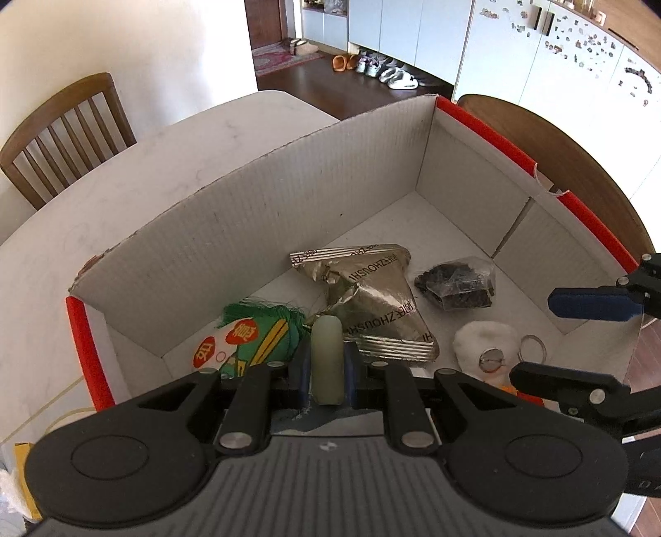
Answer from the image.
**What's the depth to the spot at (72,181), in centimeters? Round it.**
74

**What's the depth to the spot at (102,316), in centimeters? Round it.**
13

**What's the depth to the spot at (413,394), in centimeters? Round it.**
8

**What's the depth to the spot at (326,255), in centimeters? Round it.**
22

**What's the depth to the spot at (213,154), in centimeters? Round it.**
33

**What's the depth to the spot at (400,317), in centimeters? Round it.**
19

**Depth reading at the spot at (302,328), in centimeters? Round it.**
20

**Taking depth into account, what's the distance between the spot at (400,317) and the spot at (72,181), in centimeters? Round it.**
112

